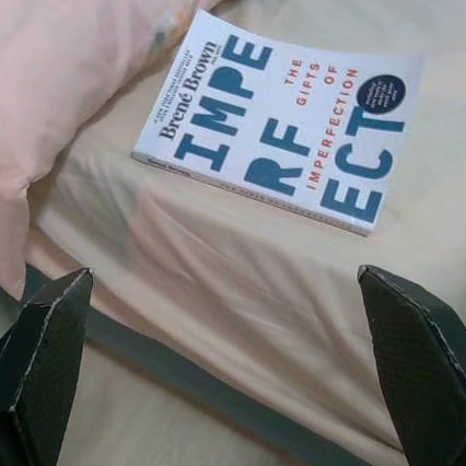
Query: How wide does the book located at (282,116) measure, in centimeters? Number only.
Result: 19.3
